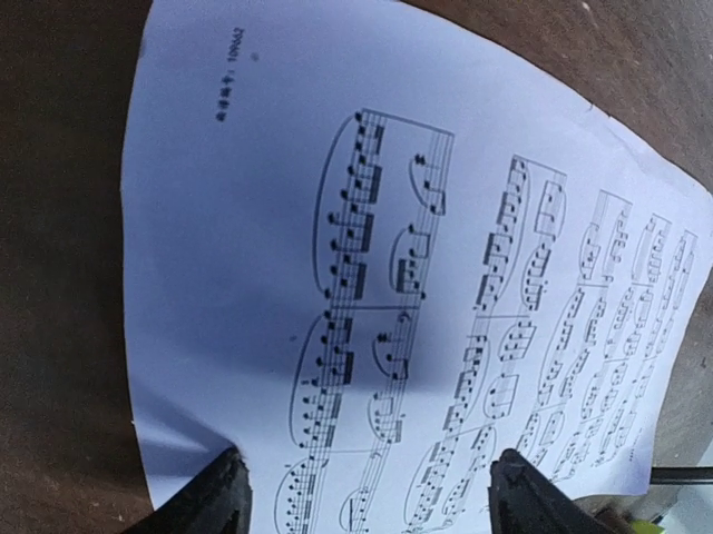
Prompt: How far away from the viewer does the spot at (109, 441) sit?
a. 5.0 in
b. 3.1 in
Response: b.

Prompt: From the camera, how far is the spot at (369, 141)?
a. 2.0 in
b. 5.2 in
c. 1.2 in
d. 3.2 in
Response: d.

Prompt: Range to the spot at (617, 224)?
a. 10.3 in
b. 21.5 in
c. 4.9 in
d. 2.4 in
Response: c.

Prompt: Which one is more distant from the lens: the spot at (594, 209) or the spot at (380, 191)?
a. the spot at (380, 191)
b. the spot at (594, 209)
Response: b.

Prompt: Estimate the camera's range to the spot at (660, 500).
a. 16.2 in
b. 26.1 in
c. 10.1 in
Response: a.

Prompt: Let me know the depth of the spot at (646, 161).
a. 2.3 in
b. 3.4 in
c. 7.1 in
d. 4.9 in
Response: d.

